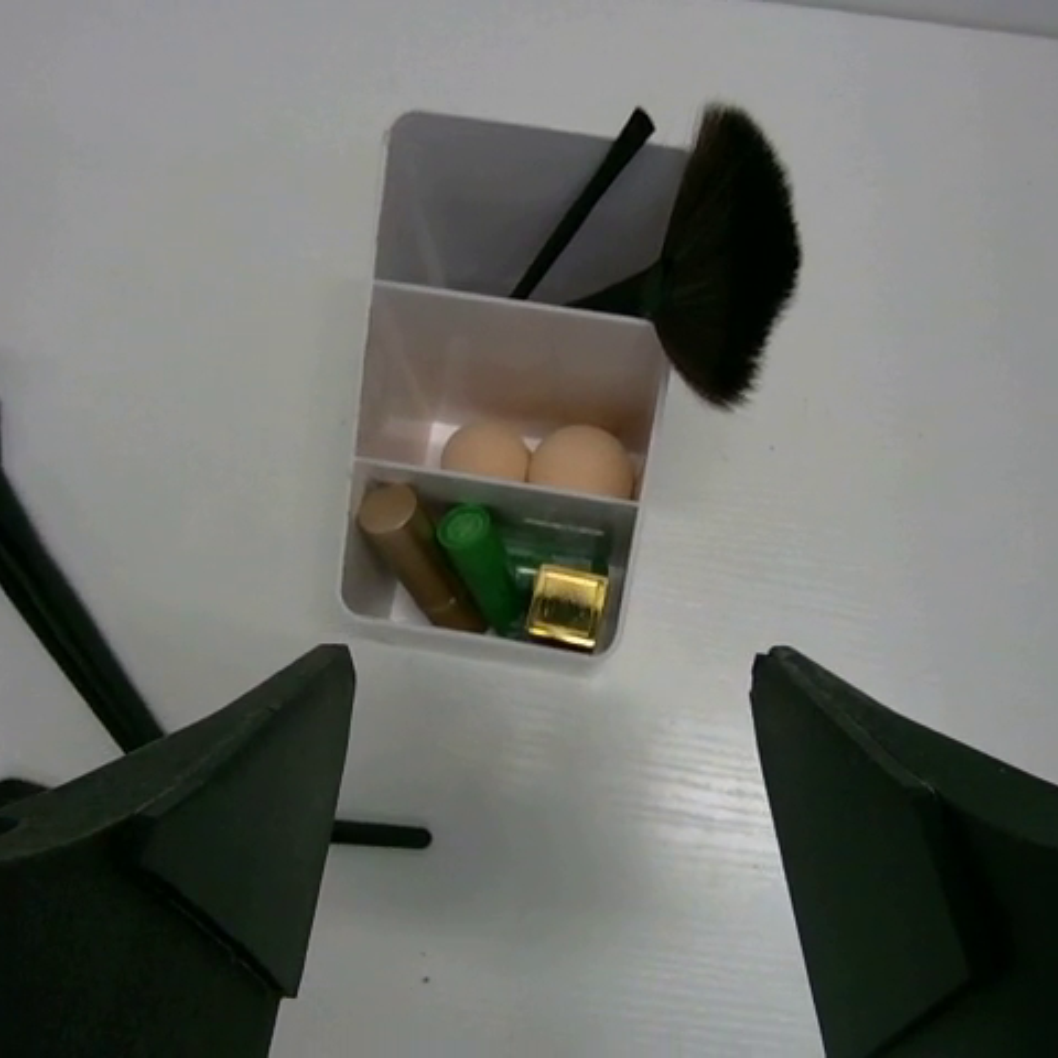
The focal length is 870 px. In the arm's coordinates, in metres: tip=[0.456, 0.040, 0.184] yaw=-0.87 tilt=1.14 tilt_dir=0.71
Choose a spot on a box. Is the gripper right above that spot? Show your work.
Box: at (459, 353)
Going straight down, the gripper lands at: (566, 737)
Gap right in the picture: about -0.035 m
Gap up in the picture: about 0.123 m
Picture right, in the arm's axes = (cos(yaw), sin(yaw)) = (cos(-0.87), sin(-0.87)) = (0.645, -0.764)
Picture up, in the arm's axes = (-sin(yaw), cos(yaw)) = (0.764, 0.645)
Move = gap right * picture right + gap up * picture up = -0.035 * (0.645, -0.764) + 0.123 * (0.764, 0.645) = (0.071, 0.106) m
Target = tip + move = (0.456, 0.040) + (0.071, 0.106) = (0.527, 0.146) m
Distance to move = sqrt(0.071^2 + 0.106^2) = 0.128 m
Lined up (within 0.02 m)? 0.128 >= 0.02, so no
